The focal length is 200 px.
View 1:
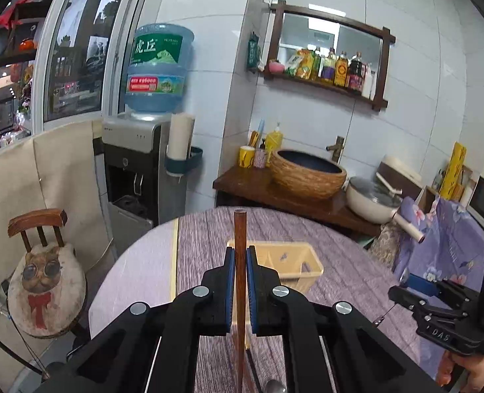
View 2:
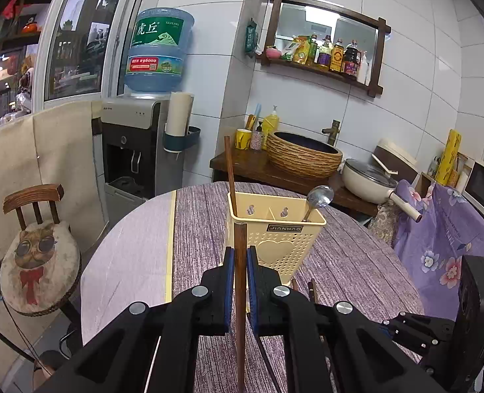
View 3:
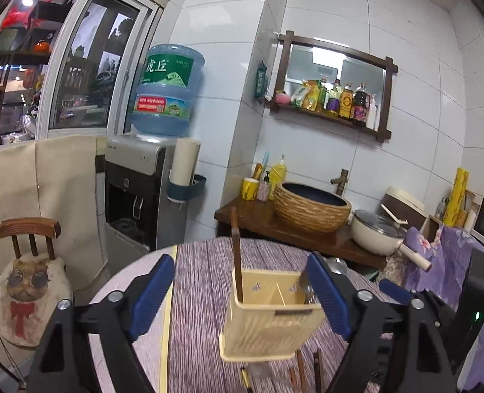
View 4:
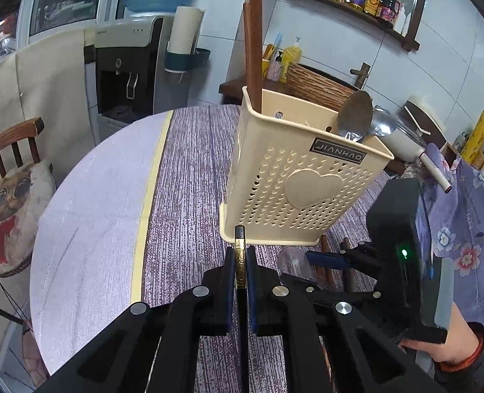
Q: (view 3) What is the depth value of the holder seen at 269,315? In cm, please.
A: 20.7 cm
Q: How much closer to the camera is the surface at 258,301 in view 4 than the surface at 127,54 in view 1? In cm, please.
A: 58.9 cm
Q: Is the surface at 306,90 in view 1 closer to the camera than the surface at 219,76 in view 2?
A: No
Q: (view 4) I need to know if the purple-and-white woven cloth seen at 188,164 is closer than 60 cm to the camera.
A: Yes
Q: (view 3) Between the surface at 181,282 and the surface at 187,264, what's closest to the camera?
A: The surface at 181,282
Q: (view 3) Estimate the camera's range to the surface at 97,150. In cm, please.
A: 68.8 cm
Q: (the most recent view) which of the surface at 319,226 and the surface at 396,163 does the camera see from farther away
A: The surface at 396,163
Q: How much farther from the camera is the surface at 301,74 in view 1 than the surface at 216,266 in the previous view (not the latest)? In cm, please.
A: 41.3 cm
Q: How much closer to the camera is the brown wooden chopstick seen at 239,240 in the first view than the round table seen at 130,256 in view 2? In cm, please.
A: 21.4 cm
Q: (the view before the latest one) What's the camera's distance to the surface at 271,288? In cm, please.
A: 27.3 cm
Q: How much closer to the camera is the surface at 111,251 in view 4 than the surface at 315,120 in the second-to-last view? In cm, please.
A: 87.6 cm
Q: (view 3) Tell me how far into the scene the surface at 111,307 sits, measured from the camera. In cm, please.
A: 6.4 cm
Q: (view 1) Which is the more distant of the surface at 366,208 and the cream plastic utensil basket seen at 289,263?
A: The surface at 366,208
